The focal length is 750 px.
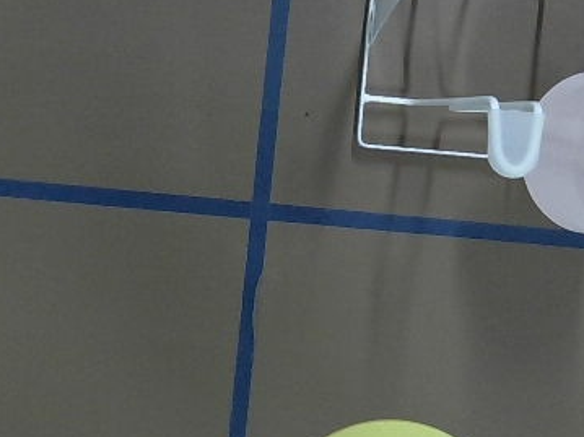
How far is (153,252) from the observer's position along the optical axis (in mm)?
431

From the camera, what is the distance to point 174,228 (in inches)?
16.94

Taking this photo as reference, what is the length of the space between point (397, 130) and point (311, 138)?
0.05 meters

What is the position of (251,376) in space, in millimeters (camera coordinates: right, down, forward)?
(-23, 90, 435)

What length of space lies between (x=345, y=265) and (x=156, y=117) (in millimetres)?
135

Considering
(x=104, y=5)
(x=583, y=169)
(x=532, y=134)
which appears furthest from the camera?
(x=104, y=5)

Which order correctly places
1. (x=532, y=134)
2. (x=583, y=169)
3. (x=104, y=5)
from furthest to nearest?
1. (x=104, y=5)
2. (x=583, y=169)
3. (x=532, y=134)

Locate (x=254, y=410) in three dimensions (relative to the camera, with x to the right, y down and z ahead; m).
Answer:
(-0.021, 0.110, 0.436)

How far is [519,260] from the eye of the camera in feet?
1.41

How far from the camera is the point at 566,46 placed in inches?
16.46

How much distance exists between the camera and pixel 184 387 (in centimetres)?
43.6

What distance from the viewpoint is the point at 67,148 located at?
1.405 ft

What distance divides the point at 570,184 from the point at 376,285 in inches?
5.81

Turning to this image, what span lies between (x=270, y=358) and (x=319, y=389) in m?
0.03

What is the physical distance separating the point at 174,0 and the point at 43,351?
0.21m

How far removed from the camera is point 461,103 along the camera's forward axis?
41.6 centimetres

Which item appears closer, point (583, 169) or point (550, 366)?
point (583, 169)

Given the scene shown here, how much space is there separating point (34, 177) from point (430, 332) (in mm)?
239

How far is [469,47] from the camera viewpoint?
1.373ft

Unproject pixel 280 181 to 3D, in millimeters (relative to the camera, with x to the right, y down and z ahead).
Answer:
(-6, -21, 427)

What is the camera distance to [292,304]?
43.2 cm

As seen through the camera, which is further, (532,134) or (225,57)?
(225,57)
